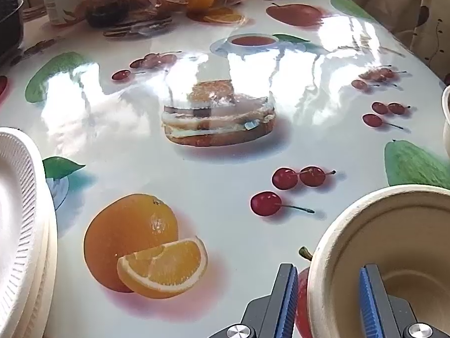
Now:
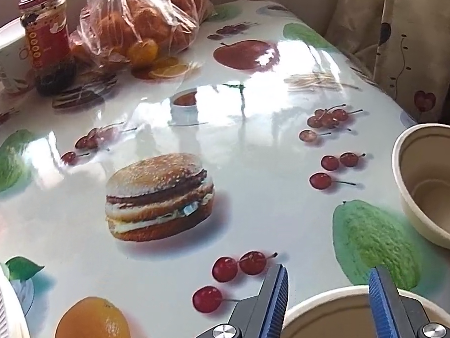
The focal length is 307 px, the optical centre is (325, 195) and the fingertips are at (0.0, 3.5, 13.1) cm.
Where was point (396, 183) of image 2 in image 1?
[446, 121]
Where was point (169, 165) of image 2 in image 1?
[230, 88]
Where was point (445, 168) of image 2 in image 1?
out of view
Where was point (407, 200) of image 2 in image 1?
out of view
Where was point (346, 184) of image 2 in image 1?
[394, 127]
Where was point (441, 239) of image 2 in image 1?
out of view
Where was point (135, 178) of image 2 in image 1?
[194, 95]
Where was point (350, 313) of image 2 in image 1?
[405, 213]
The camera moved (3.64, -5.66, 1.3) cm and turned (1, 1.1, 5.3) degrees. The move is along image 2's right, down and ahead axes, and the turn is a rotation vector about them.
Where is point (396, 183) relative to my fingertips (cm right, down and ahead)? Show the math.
Same point in image 1: (446, 121)
Lens distortion: too large to triangulate
Estimated depth: about 22.1 cm
Right of the camera = (x - centre x) * depth / focal length = (396 - 325) * 22.1 / 307 = 5.1 cm
Down from the camera = (y - centre y) * depth / focal length = (183 - 195) * 22.1 / 307 = -0.9 cm
Offset = (right, down, depth) - fingertips = (5.1, -0.9, 22.1) - (0.0, 3.5, 13.1) = (5.1, -4.4, 9.0) cm
Between the fingers? no
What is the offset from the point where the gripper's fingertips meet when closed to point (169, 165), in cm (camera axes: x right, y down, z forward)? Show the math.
Same point in image 1: (230, 88)
Lens distortion: too large to triangulate
Estimated depth: about 24.1 cm
Right of the camera: about -13.6 cm
Down from the camera: about -2.6 cm
Offset = (right, down, depth) - fingertips = (-13.6, -2.6, 24.1) - (0.0, 3.5, 13.1) = (-13.6, -6.1, 11.0) cm
Between the fingers? no
